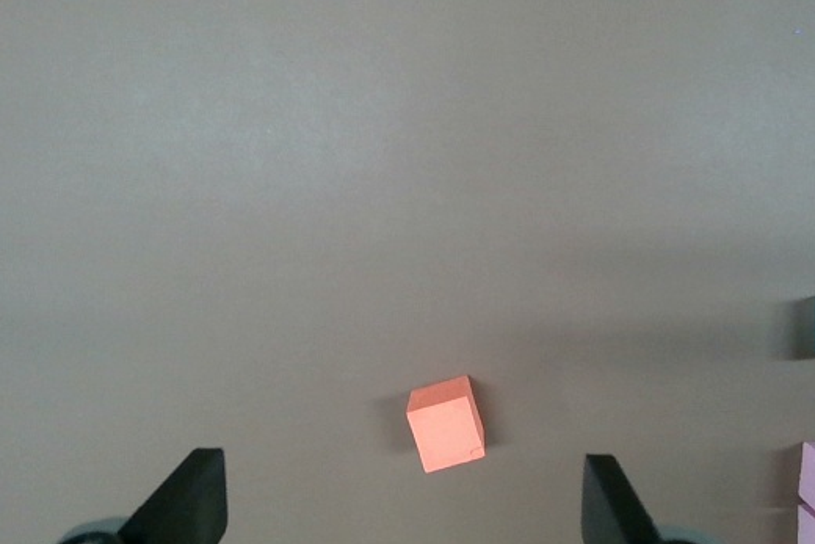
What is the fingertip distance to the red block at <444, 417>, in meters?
0.407
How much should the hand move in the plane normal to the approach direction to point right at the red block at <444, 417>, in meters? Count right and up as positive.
0.010, -0.122
